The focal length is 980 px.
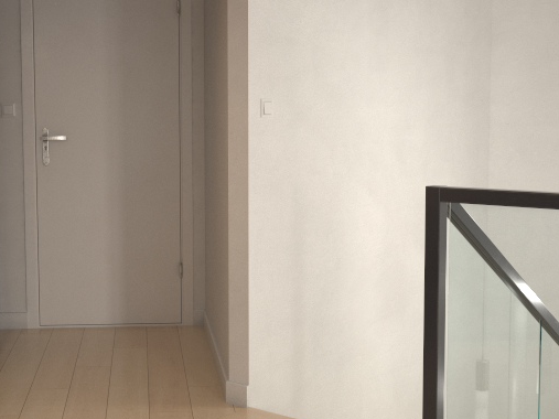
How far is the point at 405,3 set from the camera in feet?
16.4

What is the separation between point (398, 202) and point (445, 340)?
1.65 m

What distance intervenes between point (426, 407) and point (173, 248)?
2.53 m

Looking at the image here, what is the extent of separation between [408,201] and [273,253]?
1156 millimetres

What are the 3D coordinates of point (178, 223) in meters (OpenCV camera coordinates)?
(-0.59, 0.08, 5.66)

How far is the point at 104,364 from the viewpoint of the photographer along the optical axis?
190 inches

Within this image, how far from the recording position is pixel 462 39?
5.53 metres

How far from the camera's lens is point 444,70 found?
17.7ft

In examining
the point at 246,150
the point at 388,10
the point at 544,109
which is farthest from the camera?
the point at 544,109

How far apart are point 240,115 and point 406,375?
191cm

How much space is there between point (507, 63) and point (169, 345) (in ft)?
8.39

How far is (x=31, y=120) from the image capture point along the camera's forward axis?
547cm

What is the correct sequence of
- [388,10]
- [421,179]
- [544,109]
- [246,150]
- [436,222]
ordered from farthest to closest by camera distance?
[544,109]
[421,179]
[388,10]
[246,150]
[436,222]

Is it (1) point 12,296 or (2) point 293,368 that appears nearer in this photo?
(2) point 293,368

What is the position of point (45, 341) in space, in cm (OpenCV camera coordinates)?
(-128, 73, 529)

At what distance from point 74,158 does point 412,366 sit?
86.8 inches

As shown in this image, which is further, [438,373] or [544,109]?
[544,109]

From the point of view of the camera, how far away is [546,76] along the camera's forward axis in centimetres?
588

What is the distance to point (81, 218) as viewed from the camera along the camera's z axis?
5578 millimetres

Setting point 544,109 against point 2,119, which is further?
point 544,109

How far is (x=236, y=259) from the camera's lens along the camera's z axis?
416 centimetres

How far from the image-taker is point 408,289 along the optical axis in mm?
5218

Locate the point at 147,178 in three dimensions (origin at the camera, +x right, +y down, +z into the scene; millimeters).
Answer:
(-765, -181, 5609)
